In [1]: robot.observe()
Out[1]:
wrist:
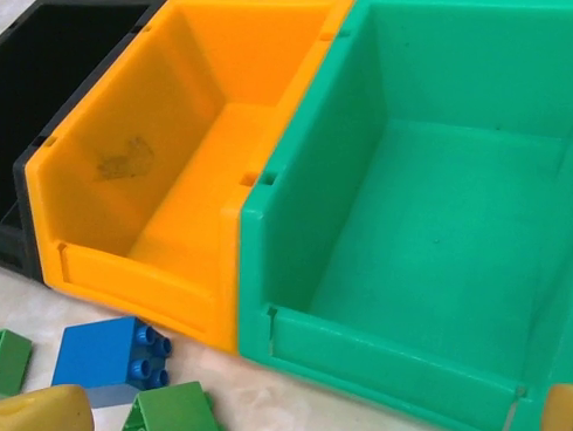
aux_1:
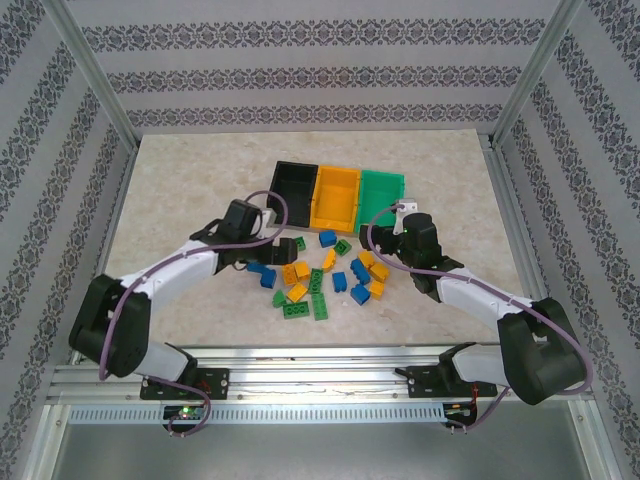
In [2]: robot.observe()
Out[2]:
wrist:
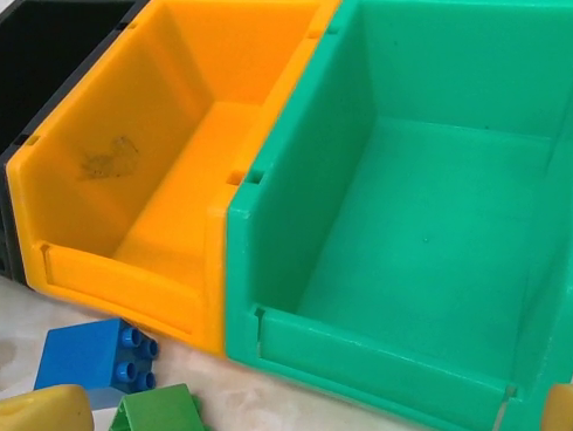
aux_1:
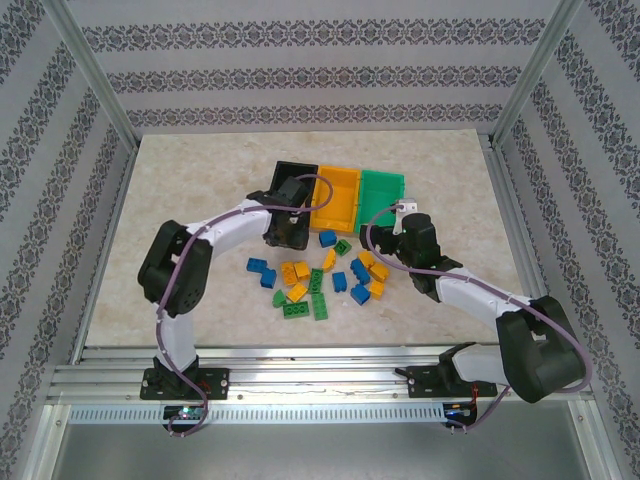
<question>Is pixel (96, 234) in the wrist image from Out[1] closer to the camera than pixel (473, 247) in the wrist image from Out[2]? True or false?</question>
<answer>false</answer>
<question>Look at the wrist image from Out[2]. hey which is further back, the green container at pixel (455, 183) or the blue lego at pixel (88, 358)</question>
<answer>the green container</answer>
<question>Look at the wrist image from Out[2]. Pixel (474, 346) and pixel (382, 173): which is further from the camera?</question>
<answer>pixel (382, 173)</answer>
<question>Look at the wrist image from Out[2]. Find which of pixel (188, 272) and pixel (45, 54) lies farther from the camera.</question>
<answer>pixel (45, 54)</answer>
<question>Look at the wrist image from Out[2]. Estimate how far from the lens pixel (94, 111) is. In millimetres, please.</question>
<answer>around 248mm</answer>
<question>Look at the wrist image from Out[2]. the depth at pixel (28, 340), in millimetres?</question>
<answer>around 263mm</answer>
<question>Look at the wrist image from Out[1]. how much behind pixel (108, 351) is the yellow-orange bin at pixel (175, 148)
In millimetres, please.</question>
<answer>around 89mm</answer>
